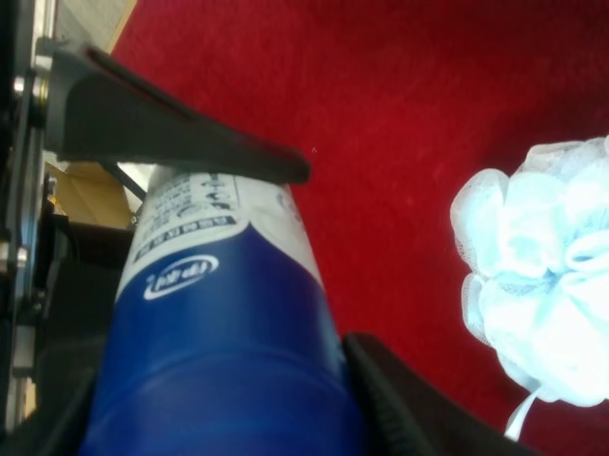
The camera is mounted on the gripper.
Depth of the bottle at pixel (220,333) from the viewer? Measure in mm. 94 millimeters
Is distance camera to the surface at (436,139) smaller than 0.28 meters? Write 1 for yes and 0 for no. 0
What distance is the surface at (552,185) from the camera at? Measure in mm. 278 millimeters
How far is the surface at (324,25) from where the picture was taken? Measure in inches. 18.7 inches
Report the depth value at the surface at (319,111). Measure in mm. 477 millimeters
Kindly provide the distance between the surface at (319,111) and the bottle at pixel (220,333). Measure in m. 0.402 meters
